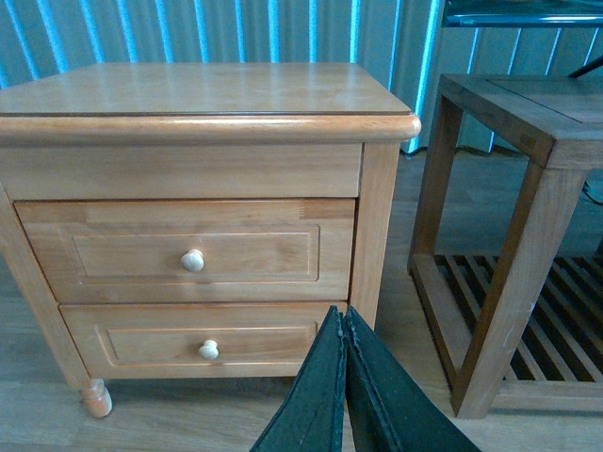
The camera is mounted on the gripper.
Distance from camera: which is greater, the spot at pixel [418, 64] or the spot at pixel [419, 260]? The spot at pixel [418, 64]
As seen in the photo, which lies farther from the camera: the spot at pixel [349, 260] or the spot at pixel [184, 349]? The spot at pixel [184, 349]
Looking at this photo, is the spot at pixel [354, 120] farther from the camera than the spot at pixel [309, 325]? Nope
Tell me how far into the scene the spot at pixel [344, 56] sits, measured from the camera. Approximately 1.407 metres
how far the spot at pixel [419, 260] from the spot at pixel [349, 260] Approximately 0.489 metres
